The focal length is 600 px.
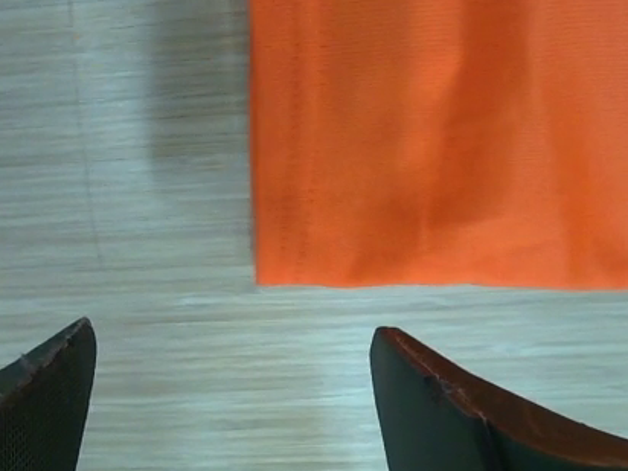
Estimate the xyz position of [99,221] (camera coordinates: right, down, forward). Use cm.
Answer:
(-6.7, -0.4, 18.2)

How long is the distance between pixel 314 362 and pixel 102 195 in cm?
9.6

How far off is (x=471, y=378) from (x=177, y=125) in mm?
105

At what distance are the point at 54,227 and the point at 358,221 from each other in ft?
0.31

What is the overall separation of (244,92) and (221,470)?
165 millimetres

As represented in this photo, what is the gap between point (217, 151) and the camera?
17.2 centimetres

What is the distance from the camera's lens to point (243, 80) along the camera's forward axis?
16.2 centimetres

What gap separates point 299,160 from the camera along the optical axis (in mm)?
170

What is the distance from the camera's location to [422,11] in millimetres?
154

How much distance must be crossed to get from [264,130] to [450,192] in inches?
2.23

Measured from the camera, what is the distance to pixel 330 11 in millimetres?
152

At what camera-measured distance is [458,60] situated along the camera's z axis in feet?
0.53

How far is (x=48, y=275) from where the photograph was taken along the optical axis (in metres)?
0.19

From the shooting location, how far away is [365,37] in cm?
15.6

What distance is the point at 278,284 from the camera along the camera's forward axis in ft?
0.60

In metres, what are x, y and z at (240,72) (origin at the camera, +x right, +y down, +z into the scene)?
(-0.020, -0.044, 0.161)

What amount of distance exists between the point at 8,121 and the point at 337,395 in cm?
14.9

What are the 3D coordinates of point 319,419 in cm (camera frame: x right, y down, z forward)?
(0.2, 7.3, 23.5)

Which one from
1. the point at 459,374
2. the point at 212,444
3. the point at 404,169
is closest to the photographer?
the point at 459,374

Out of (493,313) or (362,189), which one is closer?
(362,189)

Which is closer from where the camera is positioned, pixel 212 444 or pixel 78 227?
pixel 78 227

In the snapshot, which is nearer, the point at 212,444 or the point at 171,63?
the point at 171,63

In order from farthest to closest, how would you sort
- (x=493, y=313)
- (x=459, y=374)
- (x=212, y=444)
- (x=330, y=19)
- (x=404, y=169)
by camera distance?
(x=212, y=444)
(x=493, y=313)
(x=404, y=169)
(x=330, y=19)
(x=459, y=374)
